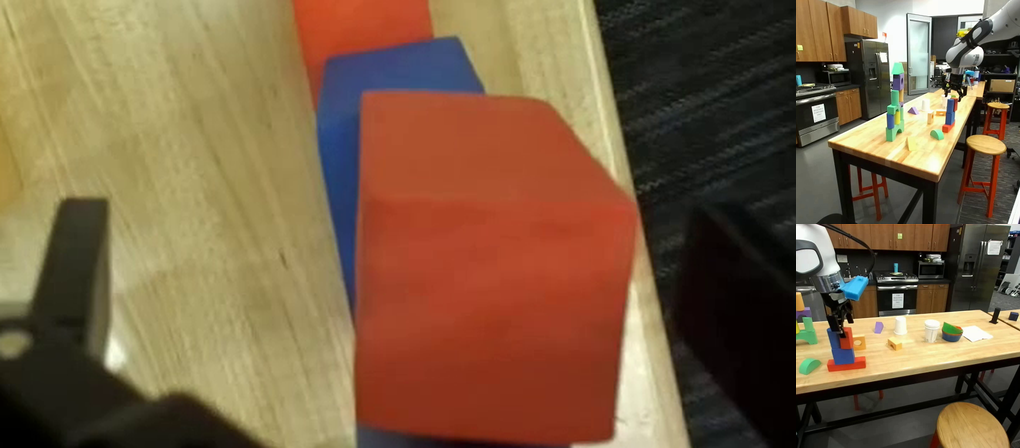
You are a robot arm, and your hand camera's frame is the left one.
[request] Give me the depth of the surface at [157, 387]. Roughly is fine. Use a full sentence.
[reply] Looking through the camera, the surface at [157, 387] is about 37cm away.
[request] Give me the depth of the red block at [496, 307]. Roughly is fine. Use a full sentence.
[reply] Looking through the camera, the red block at [496, 307] is about 16cm away.
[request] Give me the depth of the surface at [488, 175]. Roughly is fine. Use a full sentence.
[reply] Looking through the camera, the surface at [488, 175] is about 16cm away.
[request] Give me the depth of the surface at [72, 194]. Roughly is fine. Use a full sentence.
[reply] Looking through the camera, the surface at [72, 194] is about 34cm away.
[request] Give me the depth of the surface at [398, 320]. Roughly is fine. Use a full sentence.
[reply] Looking through the camera, the surface at [398, 320] is about 16cm away.
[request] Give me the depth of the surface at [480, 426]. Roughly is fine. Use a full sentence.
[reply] Looking through the camera, the surface at [480, 426] is about 16cm away.
